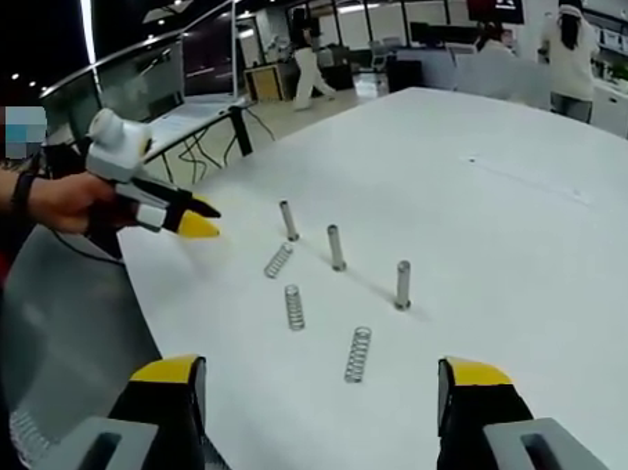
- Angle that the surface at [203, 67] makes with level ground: 78 degrees
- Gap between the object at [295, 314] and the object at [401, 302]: 9.4 cm
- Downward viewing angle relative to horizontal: 37 degrees
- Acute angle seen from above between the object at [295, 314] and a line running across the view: 81 degrees
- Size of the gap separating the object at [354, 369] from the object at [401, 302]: 3.7 cm
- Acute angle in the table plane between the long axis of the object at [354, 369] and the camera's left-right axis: 73 degrees
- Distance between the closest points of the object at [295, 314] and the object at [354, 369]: 5.4 cm
